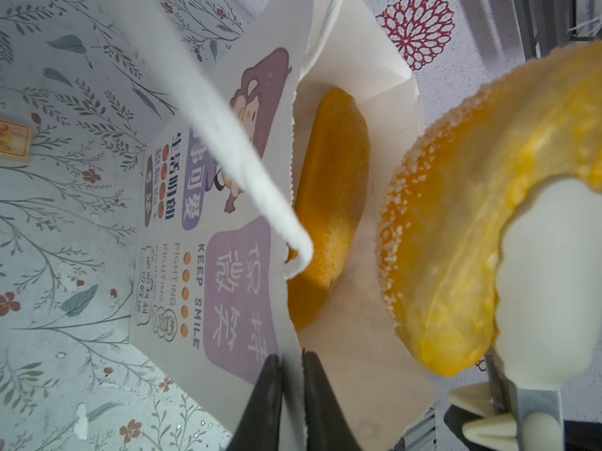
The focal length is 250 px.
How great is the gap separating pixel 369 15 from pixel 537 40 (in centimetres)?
43.9

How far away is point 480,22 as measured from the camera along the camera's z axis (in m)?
0.47

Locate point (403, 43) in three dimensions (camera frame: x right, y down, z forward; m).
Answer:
(0.213, -0.353, 0.523)

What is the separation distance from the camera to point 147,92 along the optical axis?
328 millimetres

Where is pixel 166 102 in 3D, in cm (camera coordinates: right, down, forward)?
(-18.6, -15.9, 34.5)

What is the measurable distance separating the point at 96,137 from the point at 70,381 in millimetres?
237

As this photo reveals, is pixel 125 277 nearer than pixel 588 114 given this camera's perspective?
No

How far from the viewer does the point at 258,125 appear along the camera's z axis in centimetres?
10.7

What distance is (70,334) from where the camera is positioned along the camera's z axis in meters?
0.25

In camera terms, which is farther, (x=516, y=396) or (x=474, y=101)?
(x=516, y=396)

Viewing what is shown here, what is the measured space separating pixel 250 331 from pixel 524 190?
104 millimetres

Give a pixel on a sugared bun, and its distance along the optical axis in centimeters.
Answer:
(463, 241), 8.2 centimeters

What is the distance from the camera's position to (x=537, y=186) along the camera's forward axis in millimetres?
74

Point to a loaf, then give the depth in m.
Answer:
(330, 187), 0.174 m

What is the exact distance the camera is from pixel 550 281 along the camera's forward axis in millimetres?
80

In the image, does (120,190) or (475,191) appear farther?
(120,190)

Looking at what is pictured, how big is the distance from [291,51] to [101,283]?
297 millimetres

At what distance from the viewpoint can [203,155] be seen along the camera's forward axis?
15.8cm

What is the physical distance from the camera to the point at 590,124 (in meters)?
0.07
